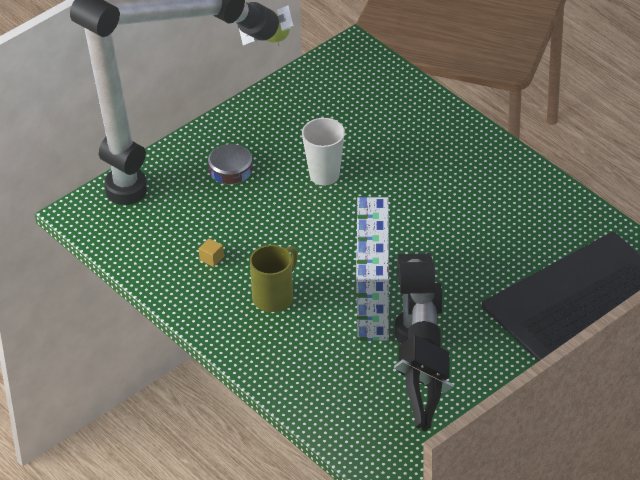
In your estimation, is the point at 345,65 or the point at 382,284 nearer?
the point at 382,284

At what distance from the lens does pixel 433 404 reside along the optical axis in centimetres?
430.4

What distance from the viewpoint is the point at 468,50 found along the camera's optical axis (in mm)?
5825

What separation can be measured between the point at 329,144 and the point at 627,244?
1.991ft

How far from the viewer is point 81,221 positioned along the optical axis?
4.814 meters

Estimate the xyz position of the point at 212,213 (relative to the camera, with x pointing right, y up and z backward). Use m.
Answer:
(-0.205, 0.050, -4.821)

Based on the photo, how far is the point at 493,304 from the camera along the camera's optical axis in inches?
181.78

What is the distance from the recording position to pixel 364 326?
4551mm

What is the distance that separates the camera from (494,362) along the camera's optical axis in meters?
4.532

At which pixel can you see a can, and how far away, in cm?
[230, 164], 486.5 cm

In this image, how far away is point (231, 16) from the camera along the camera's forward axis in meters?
4.815

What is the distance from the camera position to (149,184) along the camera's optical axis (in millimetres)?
4882

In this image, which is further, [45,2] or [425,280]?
[45,2]

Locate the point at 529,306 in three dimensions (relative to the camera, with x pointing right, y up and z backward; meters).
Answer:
(0.382, -0.121, -4.611)

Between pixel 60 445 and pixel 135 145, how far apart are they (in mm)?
1080

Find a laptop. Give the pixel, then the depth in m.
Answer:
(567,295), 4.629 m

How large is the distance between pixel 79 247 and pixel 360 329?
1.916ft

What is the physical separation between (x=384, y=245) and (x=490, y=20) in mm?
1499

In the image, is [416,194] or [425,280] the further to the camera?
[416,194]
